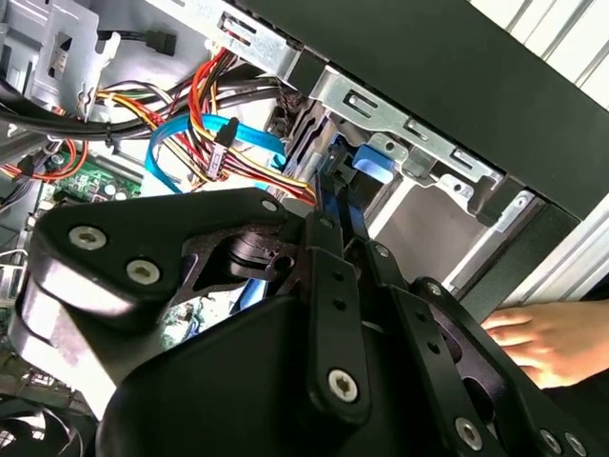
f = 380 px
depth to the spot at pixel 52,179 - 26.0 centimeters
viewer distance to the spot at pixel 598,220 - 35.6 centimeters
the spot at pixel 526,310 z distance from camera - 39.2 centimeters
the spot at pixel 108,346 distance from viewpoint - 6.7 centimeters
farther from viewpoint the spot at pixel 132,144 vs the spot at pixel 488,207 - the spot at pixel 132,144
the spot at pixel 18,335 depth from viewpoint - 7.7 centimeters
